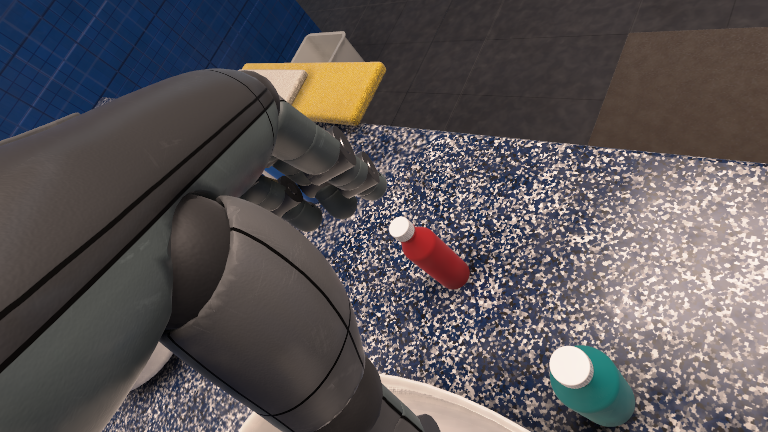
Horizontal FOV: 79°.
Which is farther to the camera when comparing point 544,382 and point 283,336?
point 544,382

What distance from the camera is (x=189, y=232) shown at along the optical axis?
0.083m

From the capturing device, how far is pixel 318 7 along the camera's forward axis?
302.6 cm

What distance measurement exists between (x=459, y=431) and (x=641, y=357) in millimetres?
233

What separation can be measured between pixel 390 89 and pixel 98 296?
2332 mm

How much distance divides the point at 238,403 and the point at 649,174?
0.745 metres

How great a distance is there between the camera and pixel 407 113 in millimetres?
2169

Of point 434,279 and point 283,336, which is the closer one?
point 283,336

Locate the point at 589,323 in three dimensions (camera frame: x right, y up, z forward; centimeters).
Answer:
(25.6, -13.4, 58.0)

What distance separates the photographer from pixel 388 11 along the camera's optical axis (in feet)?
8.543

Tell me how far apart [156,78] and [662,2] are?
2143mm

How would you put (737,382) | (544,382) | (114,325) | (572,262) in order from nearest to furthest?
1. (114,325)
2. (737,382)
3. (544,382)
4. (572,262)

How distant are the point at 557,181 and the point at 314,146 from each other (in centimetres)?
58.9

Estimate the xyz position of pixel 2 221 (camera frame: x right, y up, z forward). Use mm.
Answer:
(-49, -1, 60)

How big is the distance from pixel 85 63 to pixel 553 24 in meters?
1.962

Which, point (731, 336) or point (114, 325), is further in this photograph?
point (731, 336)

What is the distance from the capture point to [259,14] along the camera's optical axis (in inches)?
98.16

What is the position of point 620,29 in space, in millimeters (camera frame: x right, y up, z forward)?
(902, 711, 1771)

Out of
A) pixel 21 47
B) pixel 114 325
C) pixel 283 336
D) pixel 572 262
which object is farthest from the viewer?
pixel 21 47

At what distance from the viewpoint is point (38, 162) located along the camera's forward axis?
69 millimetres

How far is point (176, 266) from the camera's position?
0.264 ft

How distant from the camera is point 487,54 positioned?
6.792 ft

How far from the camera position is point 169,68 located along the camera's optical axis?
2.193 metres
